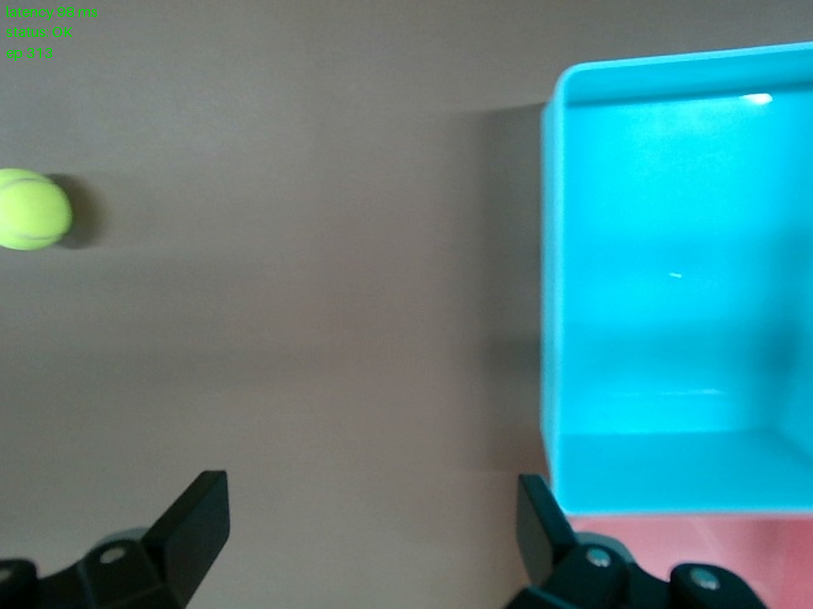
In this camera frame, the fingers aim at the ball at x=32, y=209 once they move up.
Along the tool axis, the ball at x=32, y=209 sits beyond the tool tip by 238 millimeters.
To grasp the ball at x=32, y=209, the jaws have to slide left.
